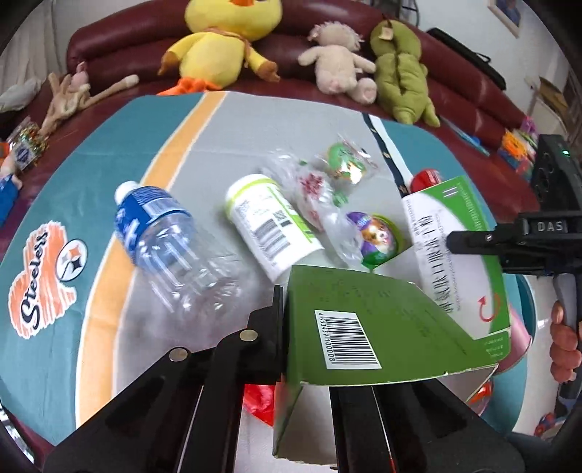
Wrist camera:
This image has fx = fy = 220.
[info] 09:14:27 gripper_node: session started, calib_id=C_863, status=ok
<question>Which is closest to the camera between the tabletop at column 109, row 153 and the round purple-and-green capsule at column 375, row 237?</question>
<answer>The round purple-and-green capsule</answer>
<question>Is the gap between the camera and the white supplement bottle at column 269, row 226 smaller than 4in?</question>
<answer>No</answer>
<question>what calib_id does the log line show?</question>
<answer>C_863</answer>
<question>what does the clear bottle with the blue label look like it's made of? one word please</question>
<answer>plastic</answer>
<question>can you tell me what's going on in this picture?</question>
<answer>a black gripper is at a green and white box over a table with bottles and small wrapped items, with stuffed toys on a dark red sofa behind.</answer>
<question>Which one is more in the foreground, the red wrapper at column 260, row 400 or point column 258, row 225?</question>
<answer>The red wrapper at column 260, row 400</answer>
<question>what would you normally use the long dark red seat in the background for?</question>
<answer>it's a sofa, so it's for people to sit on.</answer>
<question>Looking at this photo, what's the depth of the dark green carton at column 367, row 328, in inches? Round it.</question>
<answer>Roughly 3in</answer>
